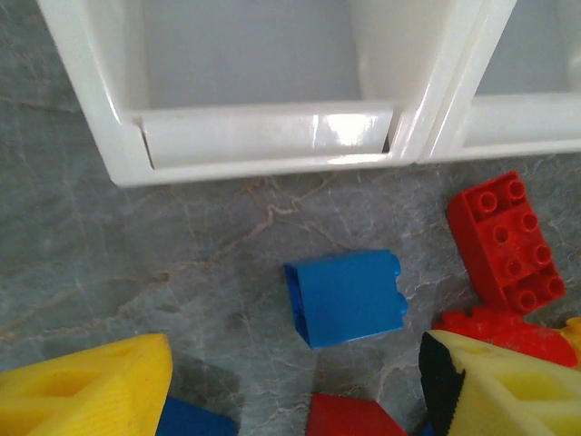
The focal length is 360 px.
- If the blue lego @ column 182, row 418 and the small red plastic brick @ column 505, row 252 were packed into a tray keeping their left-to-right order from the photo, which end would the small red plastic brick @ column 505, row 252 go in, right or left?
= right
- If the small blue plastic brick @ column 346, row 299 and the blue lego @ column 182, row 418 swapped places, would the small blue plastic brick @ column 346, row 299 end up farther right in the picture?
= no
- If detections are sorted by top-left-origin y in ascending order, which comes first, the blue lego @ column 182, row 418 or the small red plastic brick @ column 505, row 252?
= the small red plastic brick
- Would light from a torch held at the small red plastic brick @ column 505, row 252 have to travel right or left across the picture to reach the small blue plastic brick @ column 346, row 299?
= left
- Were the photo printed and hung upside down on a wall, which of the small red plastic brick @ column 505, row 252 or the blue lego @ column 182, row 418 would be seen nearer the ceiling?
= the blue lego
